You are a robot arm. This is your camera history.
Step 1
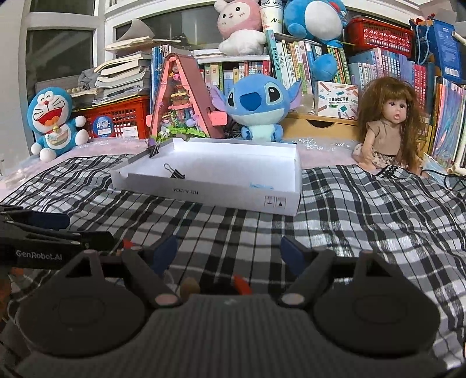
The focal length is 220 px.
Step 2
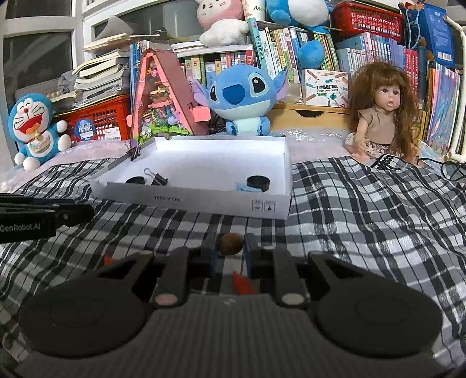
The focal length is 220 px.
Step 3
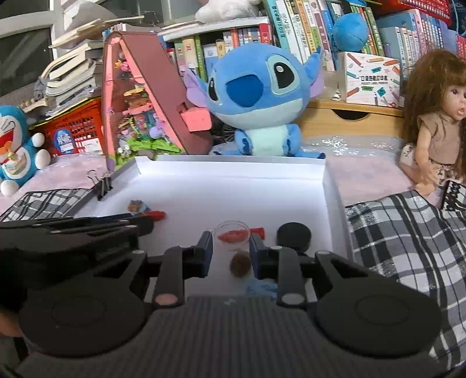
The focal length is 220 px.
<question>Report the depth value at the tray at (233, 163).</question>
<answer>roughly 11.6 inches</answer>
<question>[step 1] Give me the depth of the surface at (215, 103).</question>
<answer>roughly 20.6 inches</answer>
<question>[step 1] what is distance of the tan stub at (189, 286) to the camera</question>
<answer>roughly 6.4 inches</answer>
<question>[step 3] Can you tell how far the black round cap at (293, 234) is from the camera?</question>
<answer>roughly 7.6 inches</answer>
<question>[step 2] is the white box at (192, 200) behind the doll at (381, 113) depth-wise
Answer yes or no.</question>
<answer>no</answer>
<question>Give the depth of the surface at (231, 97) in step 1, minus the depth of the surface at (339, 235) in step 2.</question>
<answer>9.8 inches</answer>
